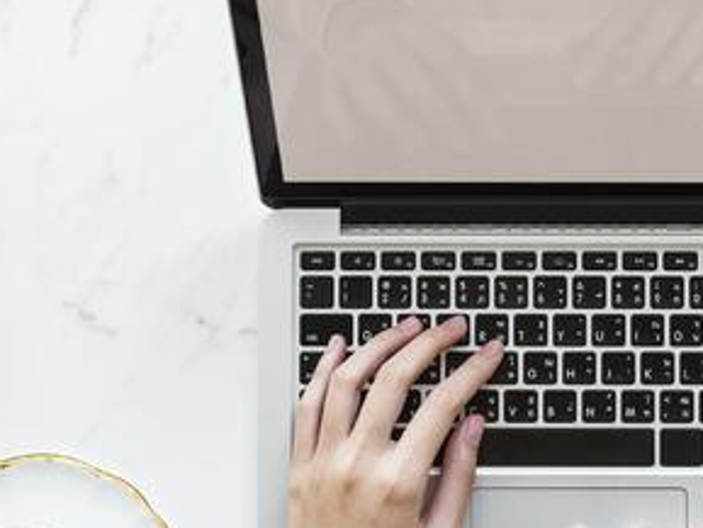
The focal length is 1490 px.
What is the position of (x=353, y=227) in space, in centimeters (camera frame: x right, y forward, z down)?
(0, 92, -2)

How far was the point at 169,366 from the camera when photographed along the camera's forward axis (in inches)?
38.3

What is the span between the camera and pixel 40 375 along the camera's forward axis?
0.98 meters

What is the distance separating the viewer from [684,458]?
34.8 inches

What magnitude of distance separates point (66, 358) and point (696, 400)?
398 millimetres

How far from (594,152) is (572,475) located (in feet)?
0.64

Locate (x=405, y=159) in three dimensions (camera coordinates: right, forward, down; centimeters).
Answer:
(3, 88, -6)

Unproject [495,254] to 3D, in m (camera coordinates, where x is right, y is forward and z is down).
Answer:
(0.09, 0.90, -0.01)

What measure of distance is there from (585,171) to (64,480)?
37cm

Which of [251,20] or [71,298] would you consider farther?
[71,298]

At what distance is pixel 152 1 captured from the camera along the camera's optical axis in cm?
98

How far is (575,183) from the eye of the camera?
0.87m

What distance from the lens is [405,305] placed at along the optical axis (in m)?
0.91

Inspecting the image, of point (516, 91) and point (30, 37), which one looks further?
point (30, 37)

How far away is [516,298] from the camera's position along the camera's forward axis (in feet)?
2.95

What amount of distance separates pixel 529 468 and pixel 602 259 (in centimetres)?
13

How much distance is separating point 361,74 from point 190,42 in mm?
169

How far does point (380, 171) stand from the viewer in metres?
0.89

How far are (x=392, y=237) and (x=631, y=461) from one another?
20 centimetres

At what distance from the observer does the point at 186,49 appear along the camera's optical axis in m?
0.98
